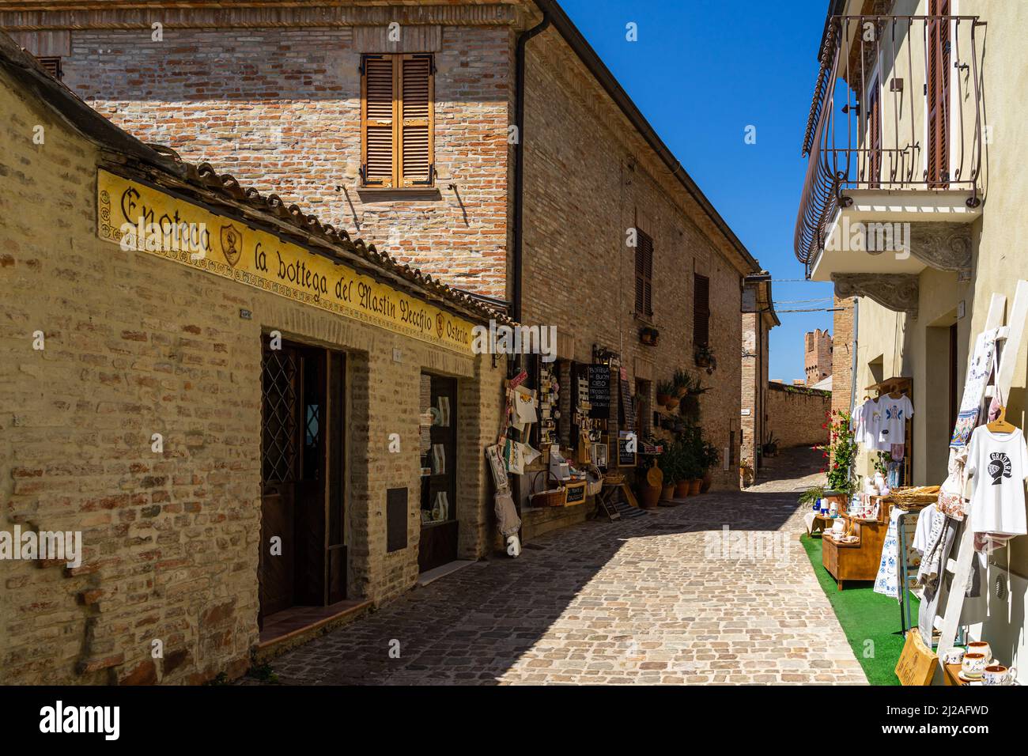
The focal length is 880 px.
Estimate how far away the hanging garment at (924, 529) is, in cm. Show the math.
Edge pixels: (932, 503), (919, 555)
Physical size ≈ 36.1 cm
Size in the image = √((932 - 919)² + (555 - 503)²) = 54 px
Distance from the camera = focal length × physical size / size in the image = 880 × 36.1 / 54 = 588.3 cm
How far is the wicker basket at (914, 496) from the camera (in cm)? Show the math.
Edge pixels: (888, 497), (938, 494)
Physical size ≈ 38.0 cm
Size in the image = √((938 - 888)² + (497 - 494)²) = 50 px
Distance from the camera = focal length × physical size / size in the image = 880 × 38.0 / 50 = 668.8 cm
